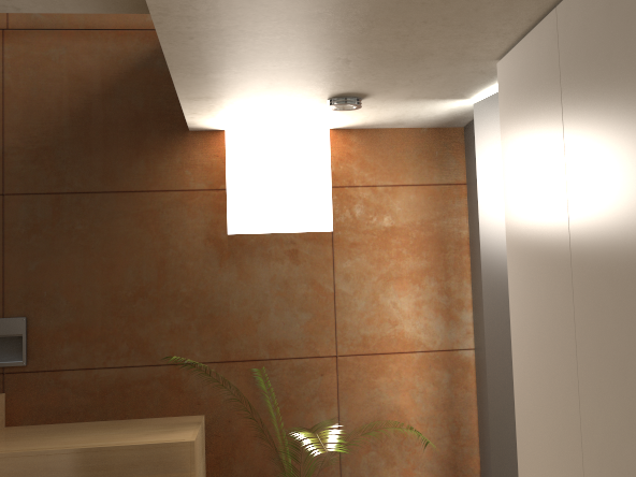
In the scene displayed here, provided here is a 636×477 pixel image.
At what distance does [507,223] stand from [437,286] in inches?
65.2

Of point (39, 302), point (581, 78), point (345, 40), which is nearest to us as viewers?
point (581, 78)

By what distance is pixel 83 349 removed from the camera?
5.38 meters

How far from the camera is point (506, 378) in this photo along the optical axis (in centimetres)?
448

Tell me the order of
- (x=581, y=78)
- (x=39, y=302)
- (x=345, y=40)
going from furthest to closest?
1. (x=39, y=302)
2. (x=345, y=40)
3. (x=581, y=78)

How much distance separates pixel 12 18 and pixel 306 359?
8.42 feet

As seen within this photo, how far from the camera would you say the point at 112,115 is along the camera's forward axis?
5473 millimetres

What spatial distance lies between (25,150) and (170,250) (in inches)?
38.0

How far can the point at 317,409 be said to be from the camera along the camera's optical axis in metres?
5.45

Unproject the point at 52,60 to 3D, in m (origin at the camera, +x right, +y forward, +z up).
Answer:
(-1.49, 5.47, 1.00)

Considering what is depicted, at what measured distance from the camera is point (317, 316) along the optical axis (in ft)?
18.0

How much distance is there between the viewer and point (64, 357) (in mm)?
5368

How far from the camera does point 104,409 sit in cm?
536

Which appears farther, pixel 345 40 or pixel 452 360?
pixel 452 360

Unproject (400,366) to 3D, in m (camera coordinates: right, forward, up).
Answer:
(0.48, 5.50, -0.74)

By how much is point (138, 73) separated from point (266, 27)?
221 centimetres

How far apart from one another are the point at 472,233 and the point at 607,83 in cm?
275

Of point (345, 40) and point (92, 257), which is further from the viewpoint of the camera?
point (92, 257)

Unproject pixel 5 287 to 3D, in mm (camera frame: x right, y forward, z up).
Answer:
(-1691, 5371, -263)

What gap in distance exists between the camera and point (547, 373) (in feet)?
11.3

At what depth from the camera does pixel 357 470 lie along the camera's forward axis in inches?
214

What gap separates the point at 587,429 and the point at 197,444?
213 cm

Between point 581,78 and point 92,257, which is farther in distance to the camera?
point 92,257
